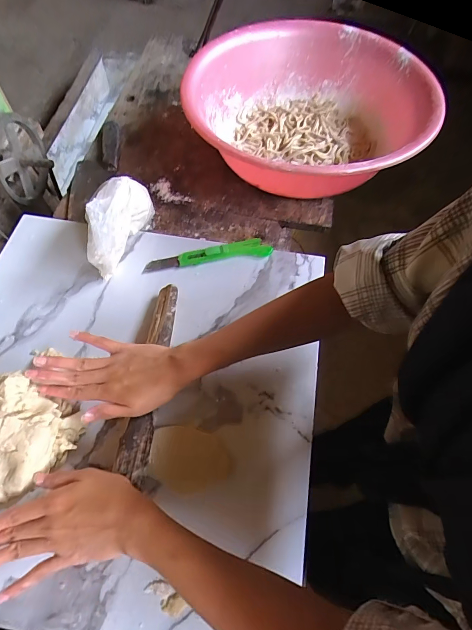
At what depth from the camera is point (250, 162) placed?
1.575ft

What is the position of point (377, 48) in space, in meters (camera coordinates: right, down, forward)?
(0.263, -0.494, 0.643)

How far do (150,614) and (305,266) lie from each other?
45.7 cm

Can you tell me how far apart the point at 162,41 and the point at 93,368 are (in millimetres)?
811

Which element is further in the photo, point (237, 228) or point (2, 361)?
point (237, 228)

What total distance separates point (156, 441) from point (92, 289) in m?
0.241

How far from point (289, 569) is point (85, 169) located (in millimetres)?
662

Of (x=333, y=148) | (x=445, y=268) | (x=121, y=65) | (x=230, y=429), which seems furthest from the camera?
(x=121, y=65)

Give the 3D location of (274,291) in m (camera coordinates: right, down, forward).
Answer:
(0.057, -0.035, 0.514)

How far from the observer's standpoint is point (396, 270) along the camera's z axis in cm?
30.5

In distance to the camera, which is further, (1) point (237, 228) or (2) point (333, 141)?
(2) point (333, 141)

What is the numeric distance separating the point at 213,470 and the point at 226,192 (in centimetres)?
47.3

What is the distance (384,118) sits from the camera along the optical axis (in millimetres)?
645

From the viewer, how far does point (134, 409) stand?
377mm

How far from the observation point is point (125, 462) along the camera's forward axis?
36.8 cm

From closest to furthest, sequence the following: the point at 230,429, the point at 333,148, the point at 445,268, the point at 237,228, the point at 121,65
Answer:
the point at 445,268
the point at 230,429
the point at 237,228
the point at 333,148
the point at 121,65

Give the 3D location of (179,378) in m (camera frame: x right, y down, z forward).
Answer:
(-0.062, 0.070, 0.382)

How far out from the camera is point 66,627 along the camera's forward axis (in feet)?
1.104

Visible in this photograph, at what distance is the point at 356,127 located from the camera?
66.8 cm

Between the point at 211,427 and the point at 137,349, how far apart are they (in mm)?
130

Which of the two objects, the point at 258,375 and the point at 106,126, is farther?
the point at 106,126

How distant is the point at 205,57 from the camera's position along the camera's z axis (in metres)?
0.606

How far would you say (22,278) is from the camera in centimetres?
51.2
